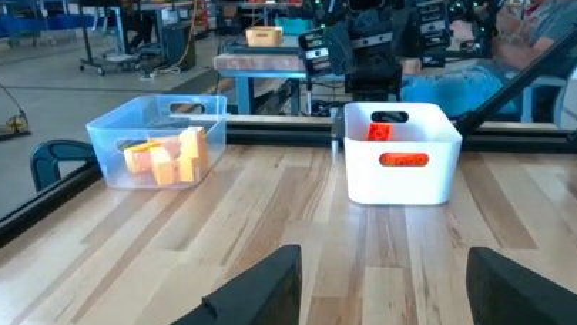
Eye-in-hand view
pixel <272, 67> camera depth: 183.0 centimeters
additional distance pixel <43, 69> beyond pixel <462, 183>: 476.7 centimeters
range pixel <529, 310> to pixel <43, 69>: 600.0 centimeters
